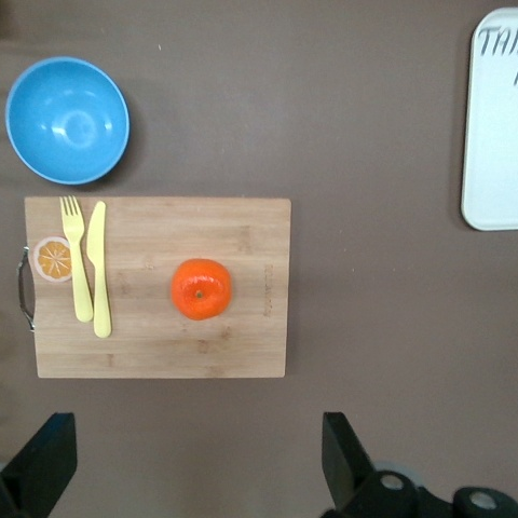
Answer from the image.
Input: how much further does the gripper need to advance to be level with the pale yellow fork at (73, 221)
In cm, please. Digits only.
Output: 35.9
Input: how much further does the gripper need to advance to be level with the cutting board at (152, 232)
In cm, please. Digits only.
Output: 36.9
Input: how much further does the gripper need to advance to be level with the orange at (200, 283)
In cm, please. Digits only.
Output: 31.9
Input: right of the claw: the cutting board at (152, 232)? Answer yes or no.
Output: no
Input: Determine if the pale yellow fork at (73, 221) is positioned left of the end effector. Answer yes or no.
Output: yes
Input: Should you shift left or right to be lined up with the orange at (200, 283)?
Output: left
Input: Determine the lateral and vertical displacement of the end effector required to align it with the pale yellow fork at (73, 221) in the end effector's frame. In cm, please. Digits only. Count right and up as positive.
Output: [-17.9, 8.3]
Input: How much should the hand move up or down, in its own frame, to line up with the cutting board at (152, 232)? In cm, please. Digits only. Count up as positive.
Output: 6.9
